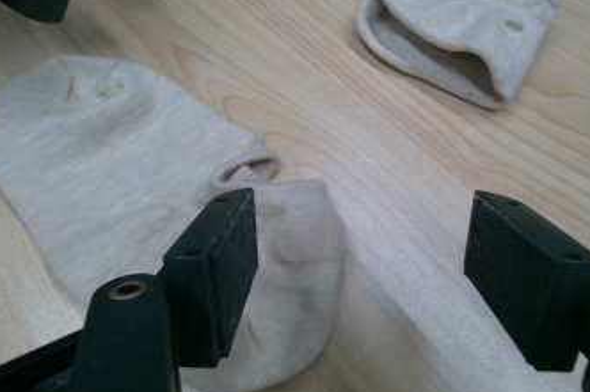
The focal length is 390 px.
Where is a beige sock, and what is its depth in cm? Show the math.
Location: (459, 38)
Edges: (372, 49), (537, 49)
Apparent span = 537 - 372 = 165 px
Physical span ≈ 7.7 cm
Depth = focal length · physical span / apparent span = 390 · 7.7 / 165 = 18.2 cm
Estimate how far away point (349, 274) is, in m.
0.134
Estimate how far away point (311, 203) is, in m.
0.134
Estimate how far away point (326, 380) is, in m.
0.116
